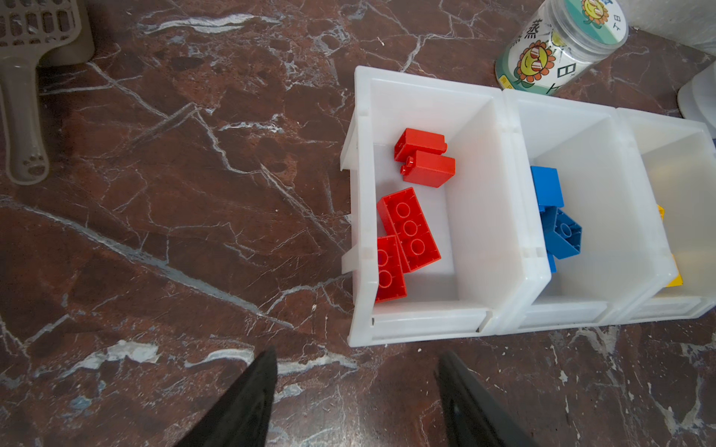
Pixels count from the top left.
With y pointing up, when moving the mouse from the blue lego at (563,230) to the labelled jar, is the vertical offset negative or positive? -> positive
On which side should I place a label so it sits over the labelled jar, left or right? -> right
